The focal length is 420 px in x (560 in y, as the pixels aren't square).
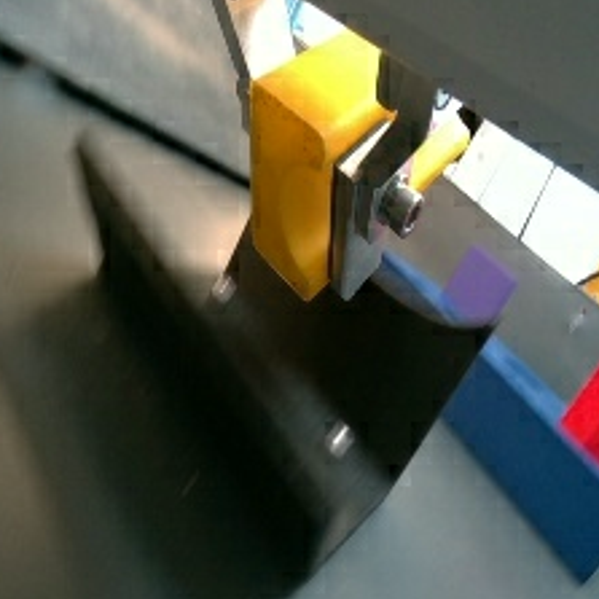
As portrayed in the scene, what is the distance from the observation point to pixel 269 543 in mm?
122

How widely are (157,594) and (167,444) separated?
3.8 centimetres

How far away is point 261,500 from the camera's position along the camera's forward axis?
0.121m

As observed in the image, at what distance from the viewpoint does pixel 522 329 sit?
54.6 cm

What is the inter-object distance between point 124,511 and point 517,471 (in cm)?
27.9

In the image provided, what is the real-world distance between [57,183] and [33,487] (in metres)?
0.139

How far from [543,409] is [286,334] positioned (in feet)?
0.703

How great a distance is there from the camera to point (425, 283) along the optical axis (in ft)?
1.375

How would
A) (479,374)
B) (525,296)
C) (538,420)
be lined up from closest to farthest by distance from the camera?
(538,420) → (479,374) → (525,296)

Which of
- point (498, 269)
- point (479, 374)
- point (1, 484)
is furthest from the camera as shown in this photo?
point (498, 269)

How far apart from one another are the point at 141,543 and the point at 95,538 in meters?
0.010

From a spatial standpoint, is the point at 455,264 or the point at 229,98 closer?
the point at 229,98

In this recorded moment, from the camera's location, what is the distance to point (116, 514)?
3.86 inches

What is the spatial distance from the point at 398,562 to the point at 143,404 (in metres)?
0.104

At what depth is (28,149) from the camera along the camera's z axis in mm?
201

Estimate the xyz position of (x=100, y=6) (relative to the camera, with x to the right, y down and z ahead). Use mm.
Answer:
(-151, -167, 318)

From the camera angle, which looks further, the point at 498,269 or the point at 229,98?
the point at 229,98

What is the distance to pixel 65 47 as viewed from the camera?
287mm

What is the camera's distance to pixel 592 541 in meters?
0.261

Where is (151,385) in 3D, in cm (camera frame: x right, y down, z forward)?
(-4.9, 2.1, 13.8)

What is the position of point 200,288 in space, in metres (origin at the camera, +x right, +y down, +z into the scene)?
(-0.046, -0.004, 0.194)

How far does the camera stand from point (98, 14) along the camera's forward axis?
1.031ft

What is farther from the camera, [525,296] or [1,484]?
[525,296]
